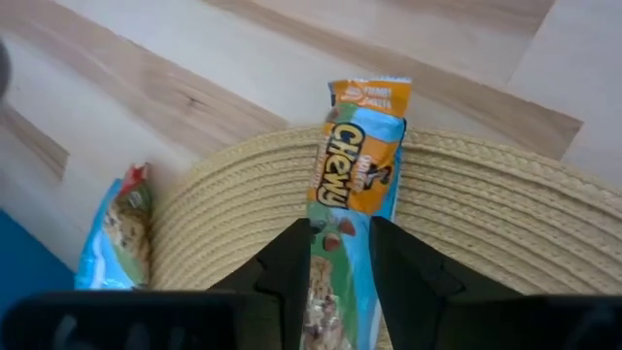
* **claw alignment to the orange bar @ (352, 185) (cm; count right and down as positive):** [+0.2, -1.9]
